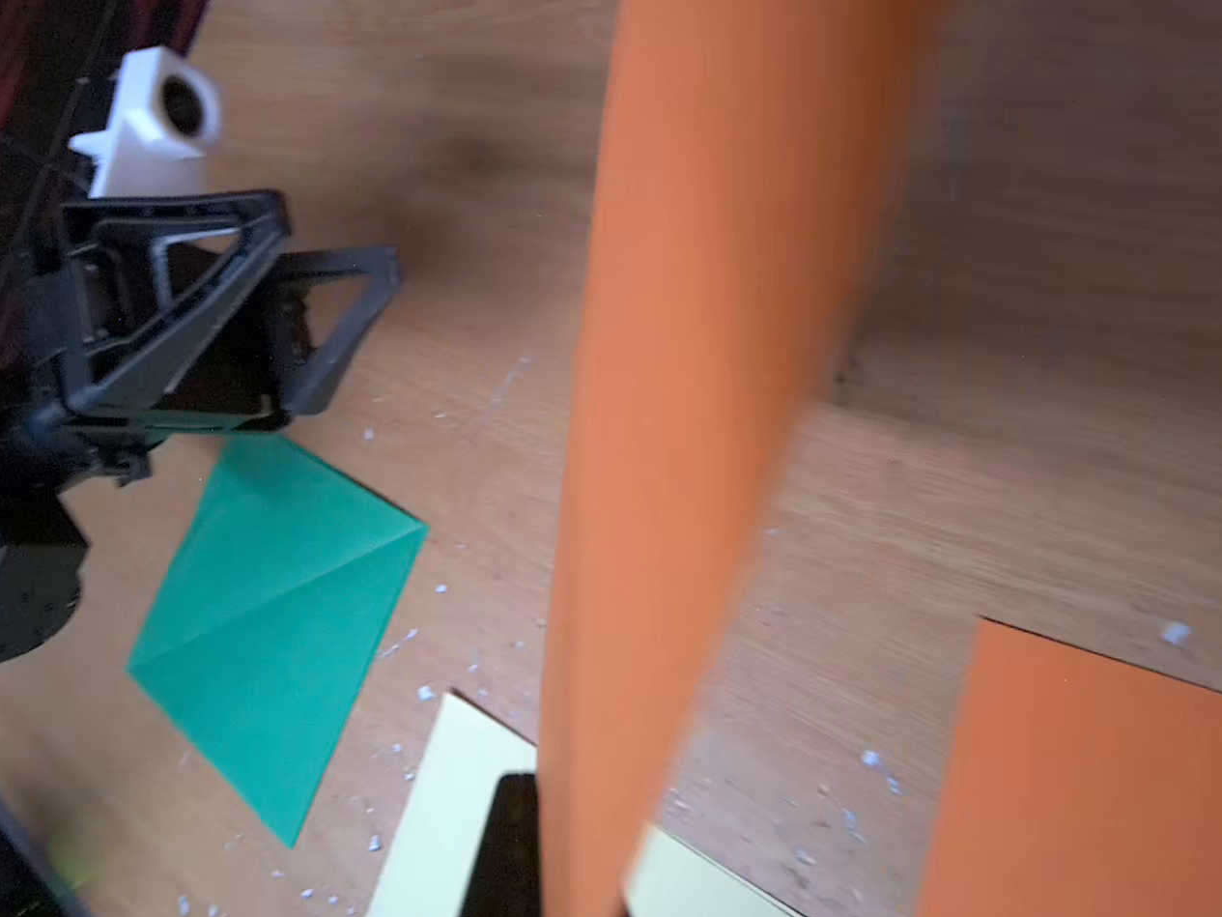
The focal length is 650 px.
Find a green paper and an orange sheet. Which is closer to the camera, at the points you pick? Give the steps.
Green paper: pixel (292, 563), depth: about 41.8 cm
Orange sheet: pixel (1180, 857), depth: about 21.7 cm
Depths: 21.7 < 41.8
Closer to the camera: orange sheet
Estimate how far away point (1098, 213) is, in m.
0.26
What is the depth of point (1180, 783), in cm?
22.1
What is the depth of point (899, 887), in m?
0.25
